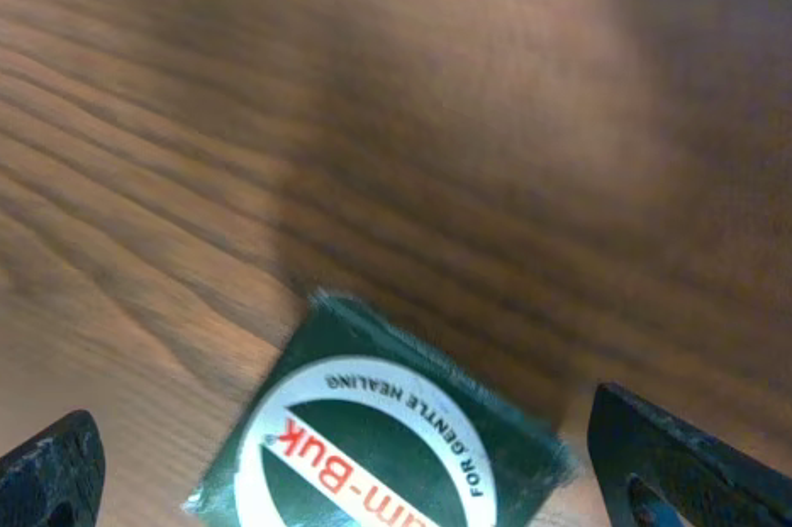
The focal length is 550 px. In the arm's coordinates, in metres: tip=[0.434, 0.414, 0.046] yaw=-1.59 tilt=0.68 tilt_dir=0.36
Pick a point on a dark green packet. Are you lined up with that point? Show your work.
Dark green packet: pixel (380, 460)
Going straight down, the gripper lands at: (360, 432)
Gap right in the picture ≈ 0.005 m
Gap up in the picture ≈ -0.005 m
Picture right, in the arm's axes = (cos(yaw), sin(yaw)) = (cos(-1.59), sin(-1.59)) = (-0.019, -1.000)
Picture up, in the arm's axes = (-sin(yaw), cos(yaw)) = (1.000, -0.019)
Move = gap right × picture right + gap up × picture up = 0.005 × (-0.019, -1.000) + (-0.005) × (1.000, -0.019) = (-0.005, -0.005) m
Target = tip + move = (0.434, 0.414) + (-0.005, -0.005) = (0.429, 0.409) m
Distance to move = √((-0.005)² + (-0.005)²) = 0.007 m
Lined up (within 0.02 m)? 0.007 < 0.02, so yes
